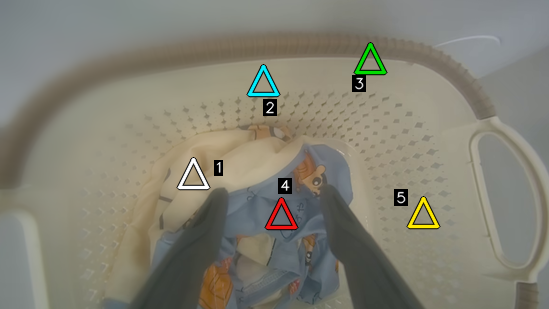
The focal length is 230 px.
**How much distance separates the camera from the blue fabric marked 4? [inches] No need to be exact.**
That's 8 inches.

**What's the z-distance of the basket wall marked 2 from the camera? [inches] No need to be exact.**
Roughly 6 inches from the viewpoint.

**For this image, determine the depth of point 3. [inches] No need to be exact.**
I'd estimate 6 inches.

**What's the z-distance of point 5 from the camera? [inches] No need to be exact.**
Maybe 8 inches.

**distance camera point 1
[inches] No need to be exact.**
Estimated at 8 inches.

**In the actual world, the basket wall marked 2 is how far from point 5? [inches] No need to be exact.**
About 7 inches.

